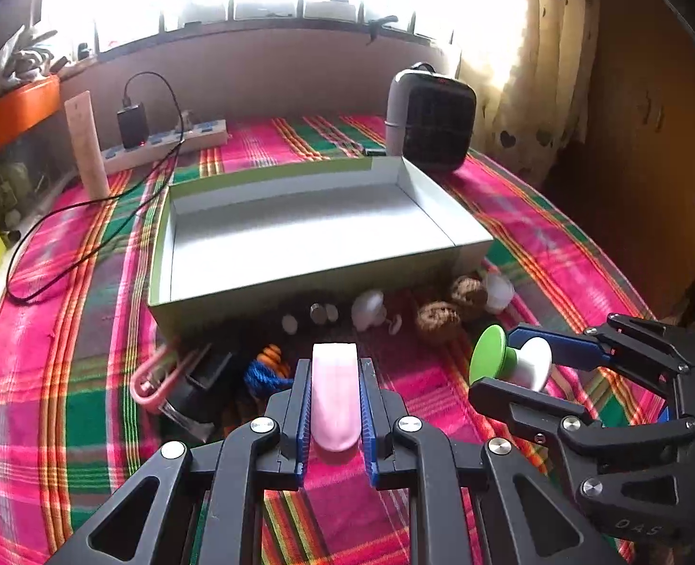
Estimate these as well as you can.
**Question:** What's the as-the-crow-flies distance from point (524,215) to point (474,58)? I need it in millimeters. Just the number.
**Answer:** 537

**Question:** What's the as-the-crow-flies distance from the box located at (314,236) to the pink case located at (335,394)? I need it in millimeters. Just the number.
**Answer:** 161

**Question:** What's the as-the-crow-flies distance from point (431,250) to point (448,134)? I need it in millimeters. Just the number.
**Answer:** 225

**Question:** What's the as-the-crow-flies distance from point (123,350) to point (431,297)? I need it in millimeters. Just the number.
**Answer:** 216

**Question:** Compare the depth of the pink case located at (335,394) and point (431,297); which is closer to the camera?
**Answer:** pink case located at (335,394)

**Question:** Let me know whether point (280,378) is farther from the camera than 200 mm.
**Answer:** No

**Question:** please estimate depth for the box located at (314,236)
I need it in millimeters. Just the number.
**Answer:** 238

